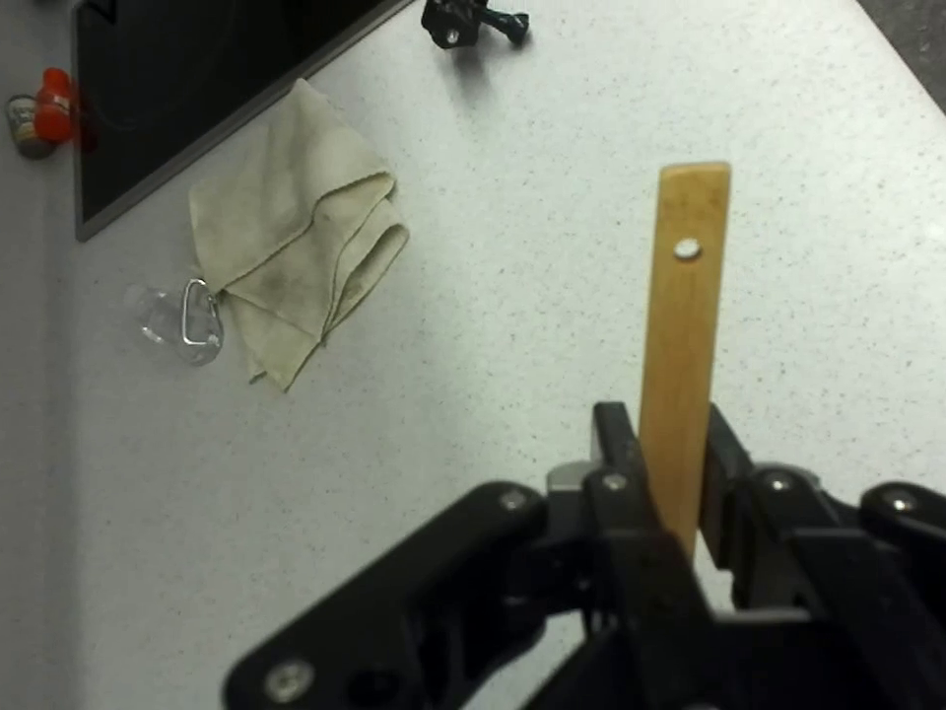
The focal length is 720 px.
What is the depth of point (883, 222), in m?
0.314
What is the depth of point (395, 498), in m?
0.391
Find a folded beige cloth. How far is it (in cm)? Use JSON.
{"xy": [298, 217], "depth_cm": 47.3}
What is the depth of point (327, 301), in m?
0.442
